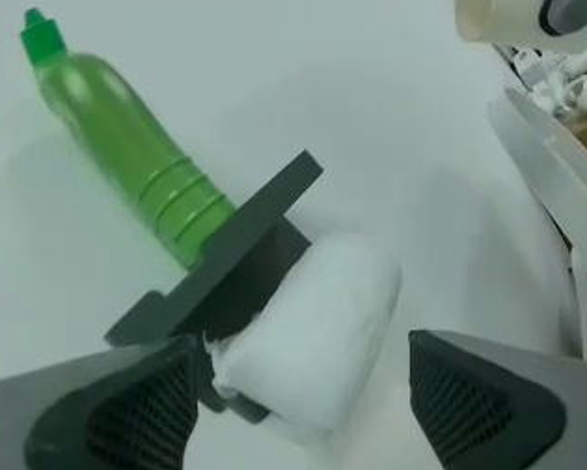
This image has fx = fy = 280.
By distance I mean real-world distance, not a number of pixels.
The estimated distance from the spot at (x=150, y=45) to the spot at (x=474, y=110) is twenty-six inches.
The range from the camera to the spot at (x=317, y=213) is twelve inches.
The spot at (x=112, y=133) is at a depth of five inches.
Along the camera's viewing axis, the spot at (x=99, y=97) is five inches out.
The spot at (x=436, y=215) lies at roughly fifteen inches from the camera.
